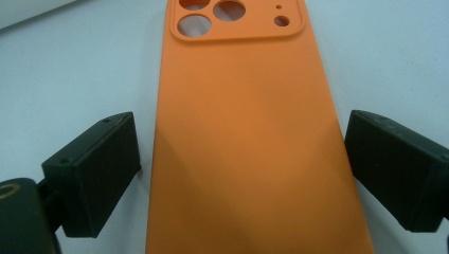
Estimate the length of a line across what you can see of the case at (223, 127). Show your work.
Physical size ≈ 6.8 cm
Opposite edges: (156, 127), (339, 127)
Size in the image = 339 - 156 = 183 px
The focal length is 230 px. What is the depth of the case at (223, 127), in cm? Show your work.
Distance from the camera = focal length · physical size / size in the image = 230 · 6.8 / 183 = 8.5 cm
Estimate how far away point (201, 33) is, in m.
0.118
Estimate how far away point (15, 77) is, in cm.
12.1
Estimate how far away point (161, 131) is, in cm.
8.5
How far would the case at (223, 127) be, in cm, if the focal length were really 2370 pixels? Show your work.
Distance from the camera = focal length · physical size / size in the image = 2370 · 6.8 / 183 = 88.1 cm
